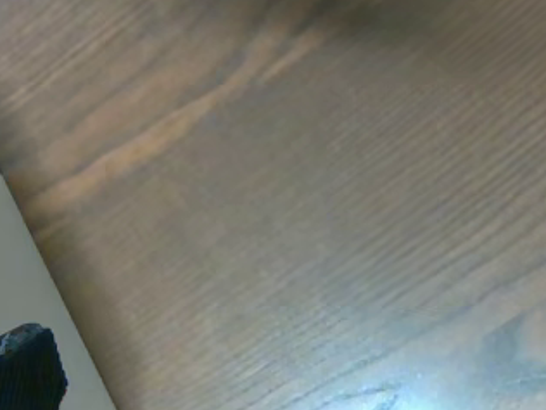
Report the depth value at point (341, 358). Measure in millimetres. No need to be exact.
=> 306 millimetres.
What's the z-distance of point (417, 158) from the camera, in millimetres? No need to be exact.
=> 296 millimetres.
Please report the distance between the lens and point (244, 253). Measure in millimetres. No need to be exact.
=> 319 millimetres.
